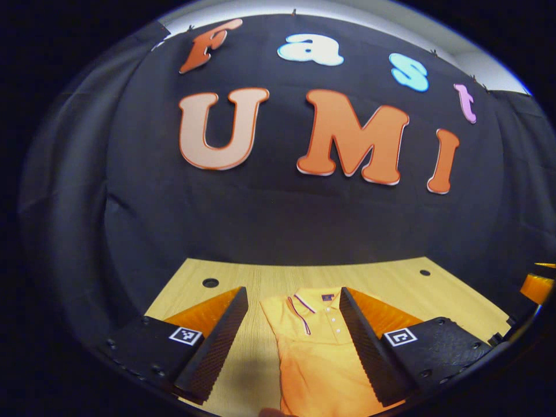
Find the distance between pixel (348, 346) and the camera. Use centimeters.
Approximately 26.3 centimeters.
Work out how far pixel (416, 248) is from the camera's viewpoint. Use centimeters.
Approximately 60.8 centimeters.
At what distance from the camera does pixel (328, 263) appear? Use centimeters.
Approximately 63.4 centimeters.
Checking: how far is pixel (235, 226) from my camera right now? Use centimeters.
Approximately 58.2 centimeters.
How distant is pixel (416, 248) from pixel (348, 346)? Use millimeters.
Approximately 579 millimeters.
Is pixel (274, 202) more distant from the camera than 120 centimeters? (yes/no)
No.
